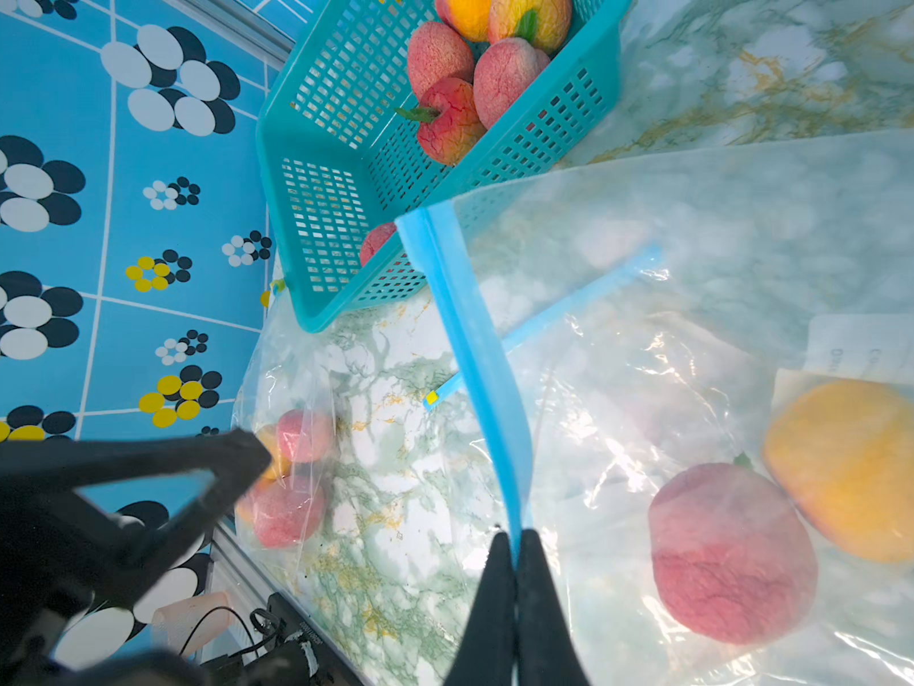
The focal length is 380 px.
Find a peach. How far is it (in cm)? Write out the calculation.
Position in the image: (439, 53)
Opposite edges: (407, 66), (466, 45)
Size in the image = √((466 - 407)² + (66 - 45)²) = 63 px
True size ≈ 5.7 cm
Depth = focal length × true size / size in the image = 380 × 5.7 / 63 = 34.4 cm
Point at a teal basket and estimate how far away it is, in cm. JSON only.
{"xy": [347, 167], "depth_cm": 47.4}
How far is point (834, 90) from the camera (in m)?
0.229
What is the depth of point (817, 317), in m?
0.225
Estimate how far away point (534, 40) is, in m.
0.299
